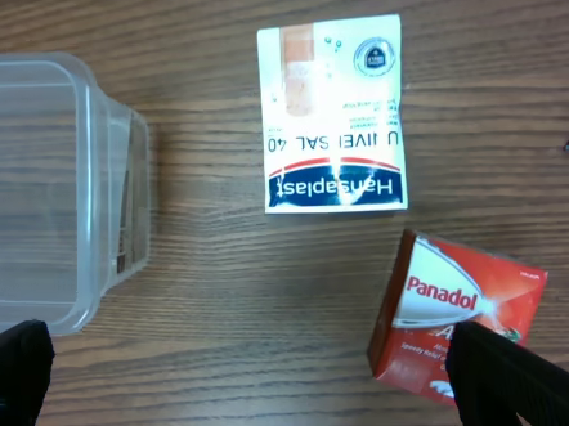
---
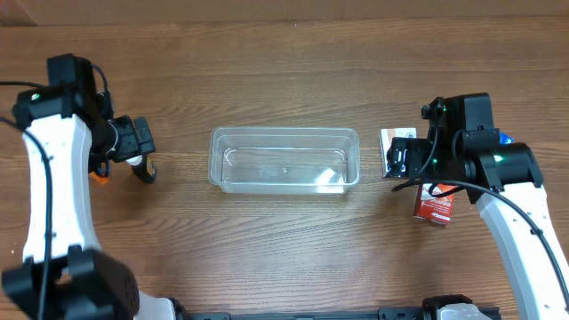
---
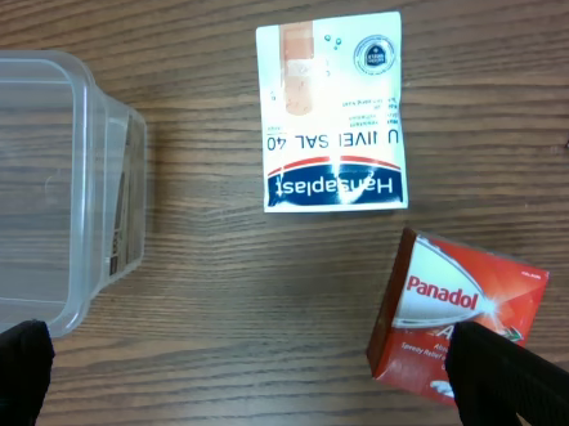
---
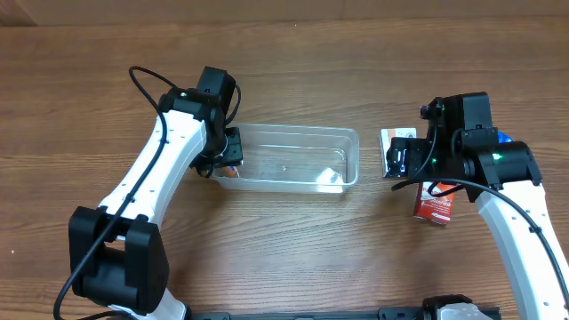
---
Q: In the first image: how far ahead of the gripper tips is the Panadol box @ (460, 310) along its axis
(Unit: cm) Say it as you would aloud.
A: Eleven centimetres
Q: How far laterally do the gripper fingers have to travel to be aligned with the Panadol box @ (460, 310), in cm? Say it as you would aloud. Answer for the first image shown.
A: Right twelve centimetres
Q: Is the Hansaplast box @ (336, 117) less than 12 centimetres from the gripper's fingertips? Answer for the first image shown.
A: No
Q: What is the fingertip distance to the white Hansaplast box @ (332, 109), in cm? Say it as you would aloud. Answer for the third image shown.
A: Seventeen centimetres
